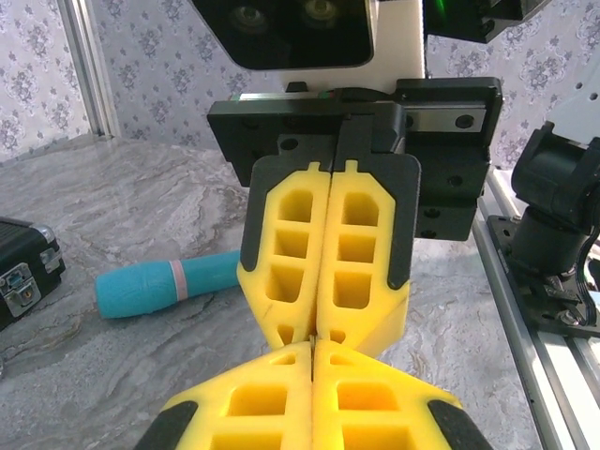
If the camera had to face away from the teal pen-like cylinder located at 144,288, which way would it rotate, left or right?
Answer: Right.
Would a gripper nudging the black case located at 32,264 straight to the image's vertical midline push it left or right?
Answer: Right.
If the teal pen-like cylinder located at 144,288 were moved to the opposite side of the gripper, would it then be to the right of the gripper from the camera's view?
Answer: Yes.
